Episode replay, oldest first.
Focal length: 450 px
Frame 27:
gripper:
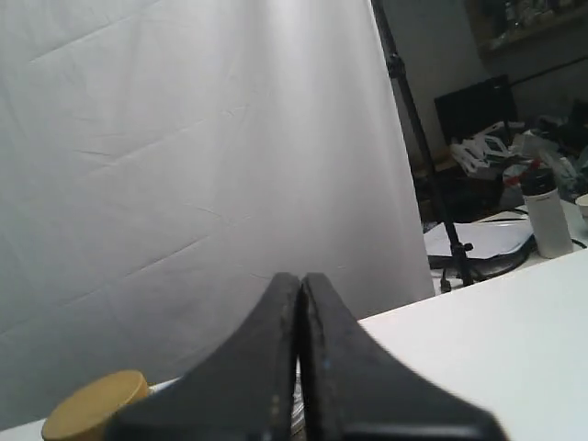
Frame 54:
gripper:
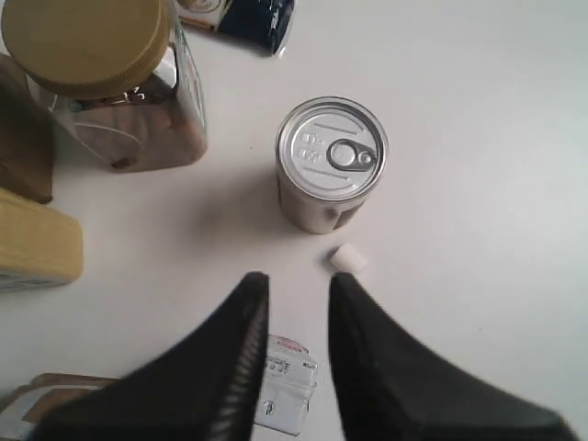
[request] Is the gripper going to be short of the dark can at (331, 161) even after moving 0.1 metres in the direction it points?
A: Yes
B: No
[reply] A
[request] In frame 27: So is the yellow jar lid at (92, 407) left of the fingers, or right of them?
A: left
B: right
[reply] A
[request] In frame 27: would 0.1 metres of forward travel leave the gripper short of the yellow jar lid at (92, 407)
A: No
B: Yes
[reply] B
